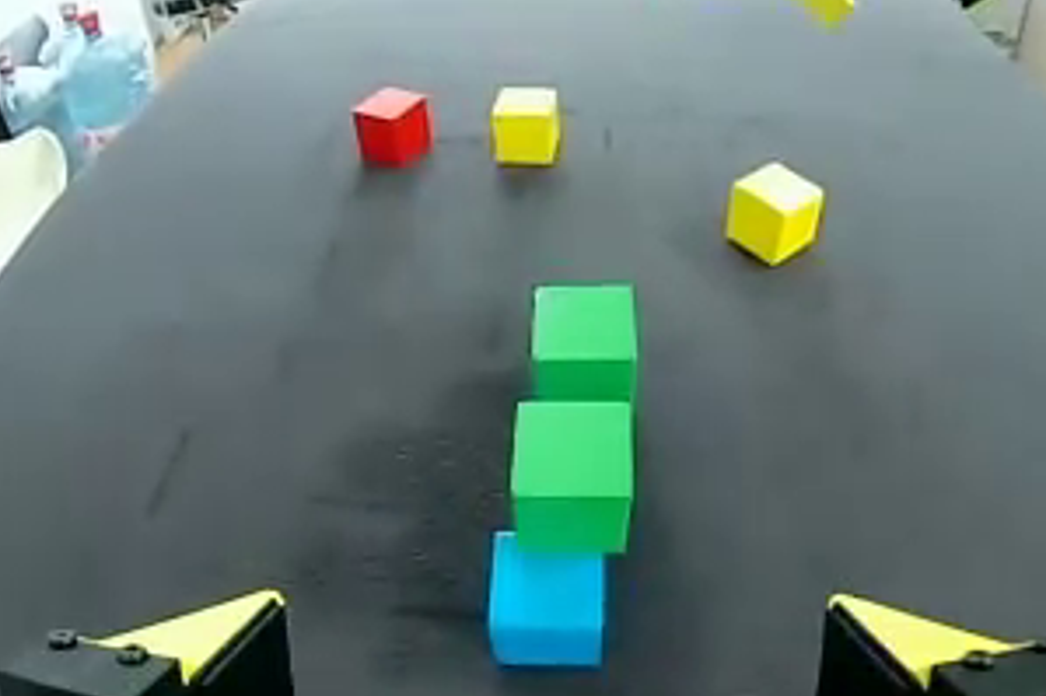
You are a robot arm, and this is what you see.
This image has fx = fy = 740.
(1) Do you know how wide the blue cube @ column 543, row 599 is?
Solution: 3.0 cm
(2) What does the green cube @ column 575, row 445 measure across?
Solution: 3.0 cm
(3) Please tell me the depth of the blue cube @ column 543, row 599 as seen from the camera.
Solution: 18.8 cm
